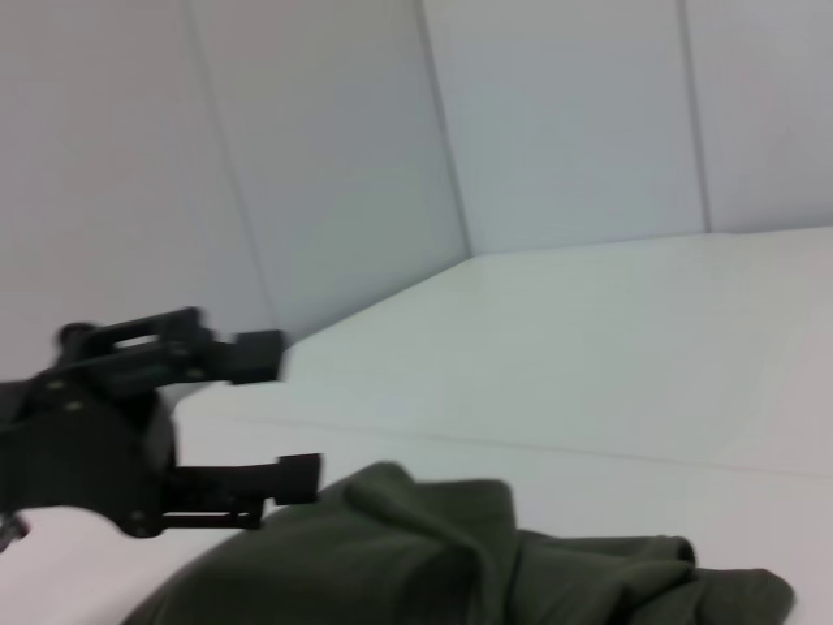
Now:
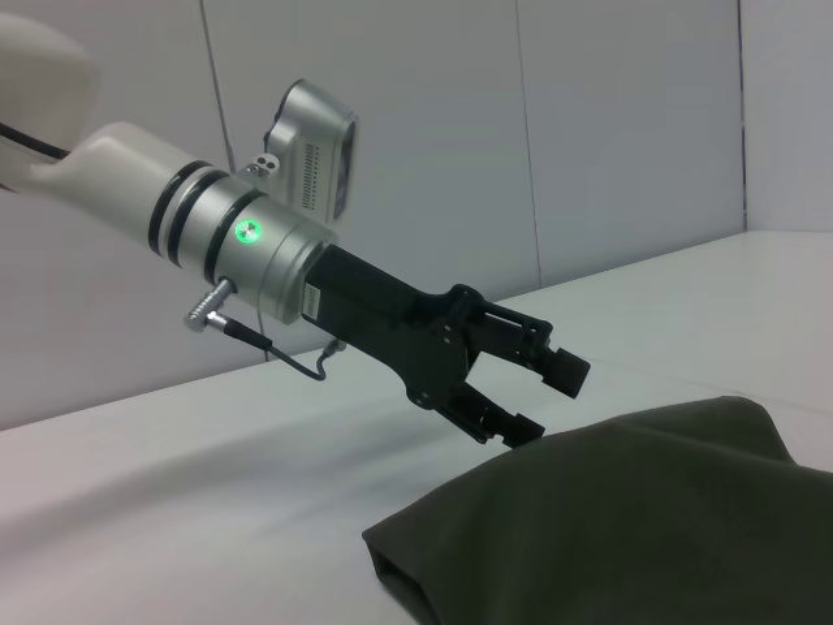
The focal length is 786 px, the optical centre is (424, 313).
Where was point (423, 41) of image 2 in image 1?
[100, 120]
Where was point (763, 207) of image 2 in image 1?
[479, 232]
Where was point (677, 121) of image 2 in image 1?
[385, 164]
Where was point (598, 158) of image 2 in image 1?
[314, 210]
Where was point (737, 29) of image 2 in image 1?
[423, 72]
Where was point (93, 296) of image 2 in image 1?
out of view
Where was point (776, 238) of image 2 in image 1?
[493, 259]
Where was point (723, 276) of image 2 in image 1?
[446, 307]
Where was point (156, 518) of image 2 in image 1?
out of view
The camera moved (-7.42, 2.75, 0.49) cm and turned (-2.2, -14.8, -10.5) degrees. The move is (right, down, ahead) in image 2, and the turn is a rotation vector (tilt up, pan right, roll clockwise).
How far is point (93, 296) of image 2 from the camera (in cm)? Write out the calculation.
In image 1: out of view, so can't triangulate
Depth ≈ 75.7 cm
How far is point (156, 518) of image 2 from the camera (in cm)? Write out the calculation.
In image 1: out of view, so can't triangulate
Depth ≈ 50.3 cm
